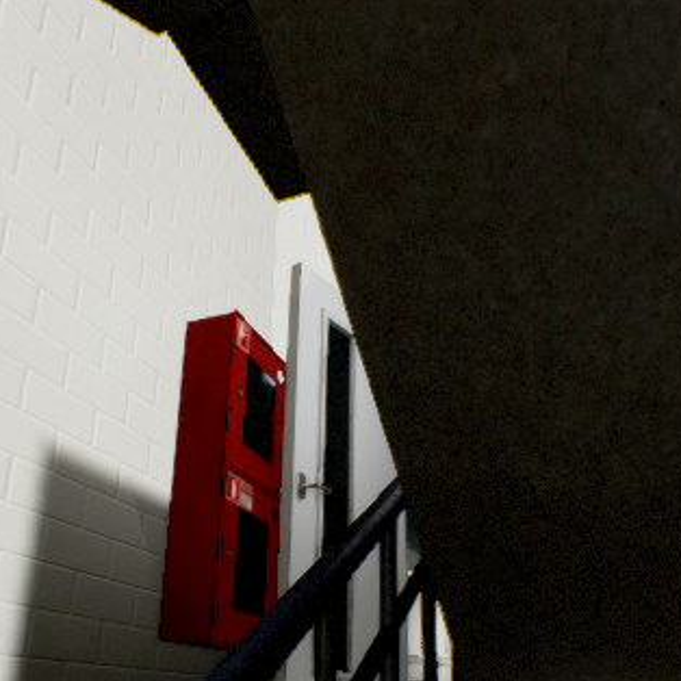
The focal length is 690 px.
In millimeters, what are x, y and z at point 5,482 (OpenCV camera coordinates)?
(-1130, 473, 2155)

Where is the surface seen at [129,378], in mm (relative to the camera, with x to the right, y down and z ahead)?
(-934, 172, 2974)

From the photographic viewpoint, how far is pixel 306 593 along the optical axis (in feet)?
2.52

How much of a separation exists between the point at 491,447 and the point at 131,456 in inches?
86.7

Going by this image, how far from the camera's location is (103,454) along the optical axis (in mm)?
2690

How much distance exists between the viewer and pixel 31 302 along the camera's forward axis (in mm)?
2475

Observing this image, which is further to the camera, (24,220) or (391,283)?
(24,220)

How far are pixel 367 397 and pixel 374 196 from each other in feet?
9.41

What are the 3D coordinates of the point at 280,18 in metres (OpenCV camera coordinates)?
(-0.07, -0.31, 0.76)

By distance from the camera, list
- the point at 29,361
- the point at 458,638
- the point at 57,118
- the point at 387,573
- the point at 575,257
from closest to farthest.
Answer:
the point at 575,257 < the point at 387,573 < the point at 458,638 < the point at 29,361 < the point at 57,118

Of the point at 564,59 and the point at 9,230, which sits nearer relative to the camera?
the point at 564,59

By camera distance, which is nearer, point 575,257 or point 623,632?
point 575,257

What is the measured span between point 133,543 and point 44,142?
1.64 m

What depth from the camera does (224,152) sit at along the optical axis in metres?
4.37

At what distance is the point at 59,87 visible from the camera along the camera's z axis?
291 cm

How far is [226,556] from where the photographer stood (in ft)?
9.66

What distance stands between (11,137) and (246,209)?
2.06 meters

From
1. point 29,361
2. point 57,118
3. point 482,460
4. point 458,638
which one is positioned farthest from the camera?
point 57,118

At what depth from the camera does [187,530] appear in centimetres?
300

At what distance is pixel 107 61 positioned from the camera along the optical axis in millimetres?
3296

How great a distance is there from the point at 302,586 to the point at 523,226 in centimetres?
47

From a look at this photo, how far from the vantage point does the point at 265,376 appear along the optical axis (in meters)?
3.70

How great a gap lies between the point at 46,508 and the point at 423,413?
1835mm
